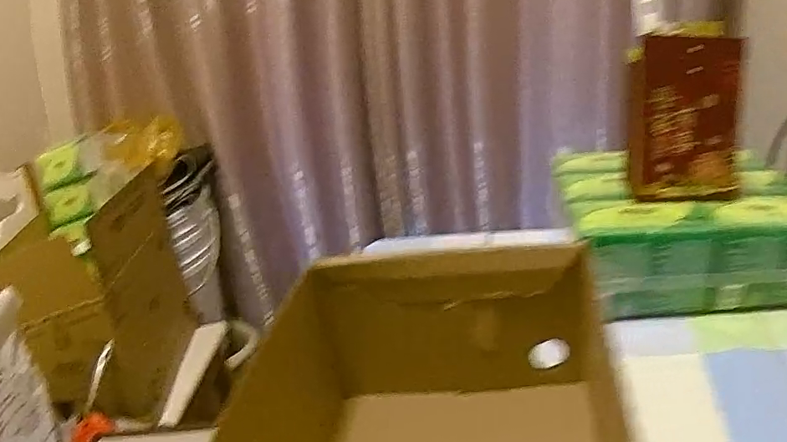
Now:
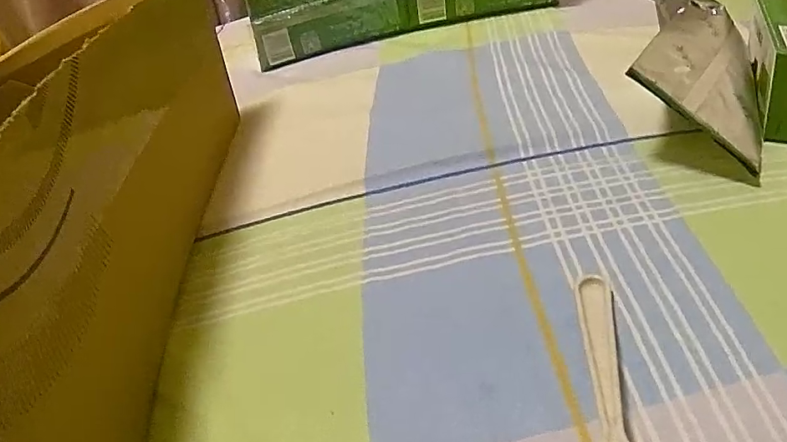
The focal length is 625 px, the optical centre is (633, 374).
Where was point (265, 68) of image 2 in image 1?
hidden
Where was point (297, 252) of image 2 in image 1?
out of view
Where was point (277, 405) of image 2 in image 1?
out of view
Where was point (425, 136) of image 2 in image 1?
out of view
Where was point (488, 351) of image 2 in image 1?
out of view
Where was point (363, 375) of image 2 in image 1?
out of view
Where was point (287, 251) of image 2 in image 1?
out of view
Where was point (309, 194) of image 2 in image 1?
out of view
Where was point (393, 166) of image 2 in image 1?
out of view
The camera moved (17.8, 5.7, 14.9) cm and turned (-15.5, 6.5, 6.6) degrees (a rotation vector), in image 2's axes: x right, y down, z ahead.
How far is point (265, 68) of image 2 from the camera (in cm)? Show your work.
In image 1: hidden, so can't triangulate
Depth ≈ 41.1 cm
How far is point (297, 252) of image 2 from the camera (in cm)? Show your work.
In image 1: out of view, so can't triangulate
Depth ≈ 26.5 cm
